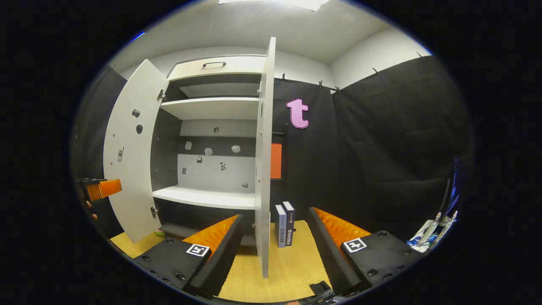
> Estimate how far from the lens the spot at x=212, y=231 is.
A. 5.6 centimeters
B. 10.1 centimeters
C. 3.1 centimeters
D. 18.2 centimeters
B. 10.1 centimeters
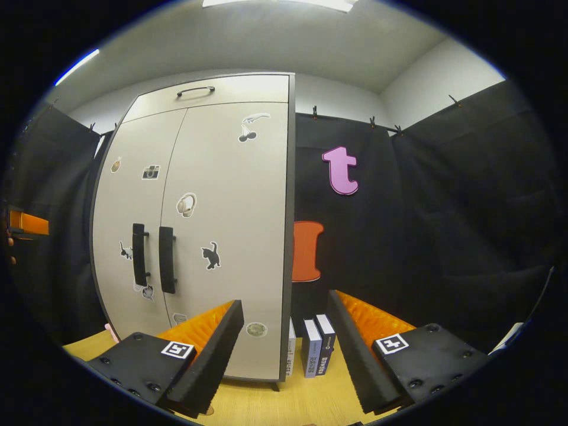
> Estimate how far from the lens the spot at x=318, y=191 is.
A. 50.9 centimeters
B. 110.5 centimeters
B. 110.5 centimeters
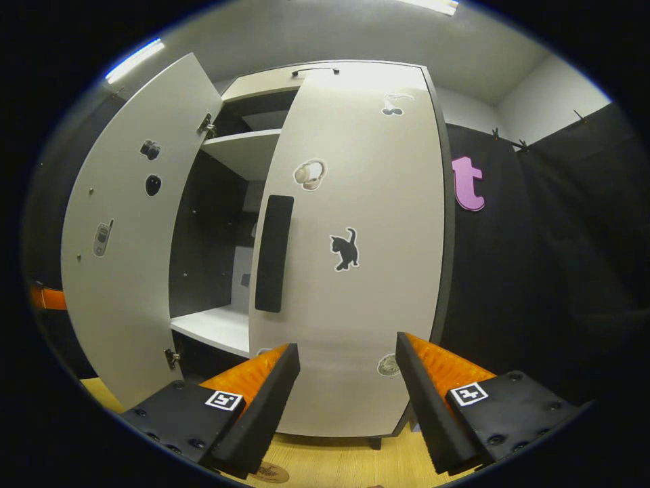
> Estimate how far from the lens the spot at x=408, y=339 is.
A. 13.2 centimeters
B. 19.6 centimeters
A. 13.2 centimeters
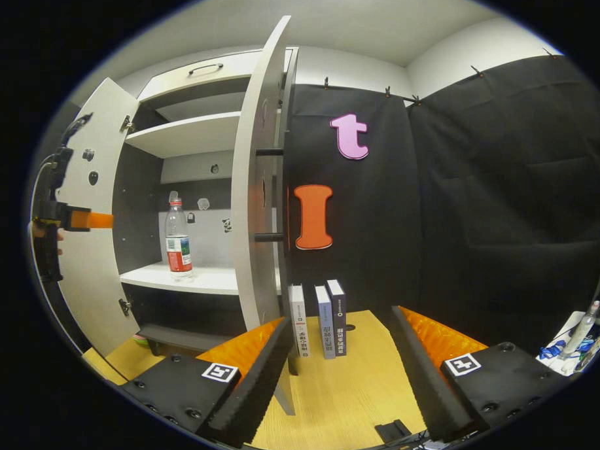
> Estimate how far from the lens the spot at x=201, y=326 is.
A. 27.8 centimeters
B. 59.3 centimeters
B. 59.3 centimeters
